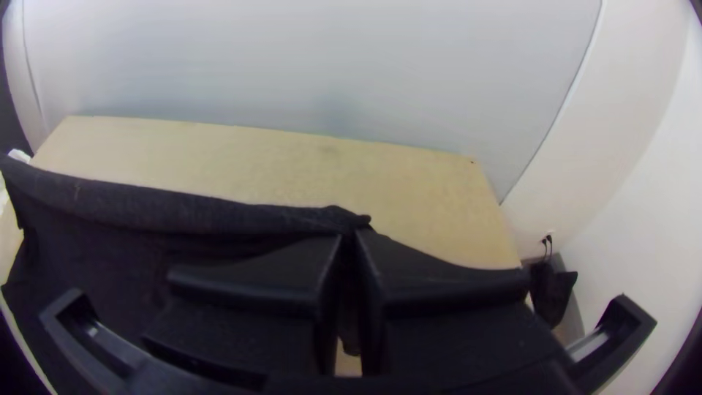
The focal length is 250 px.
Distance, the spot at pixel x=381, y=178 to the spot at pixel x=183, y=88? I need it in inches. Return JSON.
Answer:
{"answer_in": 18.0}
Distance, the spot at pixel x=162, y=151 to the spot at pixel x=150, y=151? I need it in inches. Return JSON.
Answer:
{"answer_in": 1.2}
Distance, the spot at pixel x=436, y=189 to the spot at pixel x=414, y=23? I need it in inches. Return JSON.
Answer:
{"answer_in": 11.7}
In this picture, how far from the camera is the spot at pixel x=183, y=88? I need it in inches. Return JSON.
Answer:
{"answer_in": 17.3}
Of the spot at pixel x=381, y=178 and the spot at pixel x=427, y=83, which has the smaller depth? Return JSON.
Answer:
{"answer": "spot at pixel x=381, y=178"}
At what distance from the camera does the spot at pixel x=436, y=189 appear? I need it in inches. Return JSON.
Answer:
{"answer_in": 16.0}
